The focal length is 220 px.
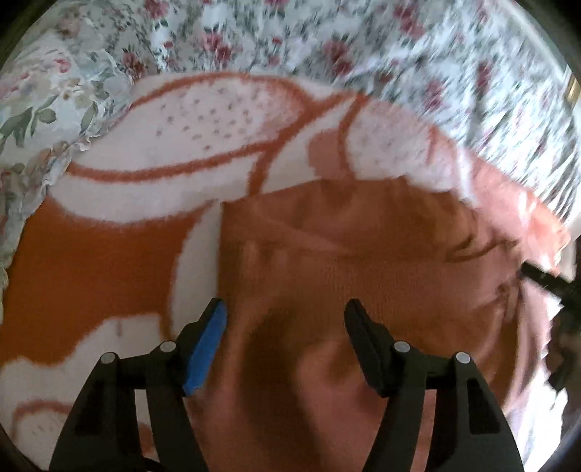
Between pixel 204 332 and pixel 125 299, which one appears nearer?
pixel 204 332

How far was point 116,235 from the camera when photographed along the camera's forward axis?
0.510 feet

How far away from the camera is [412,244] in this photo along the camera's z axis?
0.191m

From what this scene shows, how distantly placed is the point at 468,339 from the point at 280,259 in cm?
20.0

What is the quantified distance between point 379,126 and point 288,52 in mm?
140

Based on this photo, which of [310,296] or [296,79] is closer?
[310,296]

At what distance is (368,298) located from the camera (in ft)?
0.530

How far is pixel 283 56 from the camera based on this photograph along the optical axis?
0.201m

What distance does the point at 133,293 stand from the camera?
5.57 inches

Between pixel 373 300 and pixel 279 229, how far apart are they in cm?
9.2

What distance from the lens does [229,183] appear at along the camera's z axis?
0.641 feet

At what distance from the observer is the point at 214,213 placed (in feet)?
0.600

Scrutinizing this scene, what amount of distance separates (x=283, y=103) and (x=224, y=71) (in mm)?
90

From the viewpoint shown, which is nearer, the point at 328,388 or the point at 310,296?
the point at 328,388

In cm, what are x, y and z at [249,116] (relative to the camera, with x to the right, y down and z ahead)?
(-4.4, -13.1, 22.0)

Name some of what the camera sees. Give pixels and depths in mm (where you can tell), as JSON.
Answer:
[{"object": "small rust-orange knitted sweater", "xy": [345, 262], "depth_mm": 171}, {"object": "floral bedsheet", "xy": [327, 43]}, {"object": "orange-and-white blanket", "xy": [109, 262], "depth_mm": 145}]

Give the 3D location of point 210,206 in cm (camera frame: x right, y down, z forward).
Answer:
(-6.9, -2.6, 18.4)

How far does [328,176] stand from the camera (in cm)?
21.7
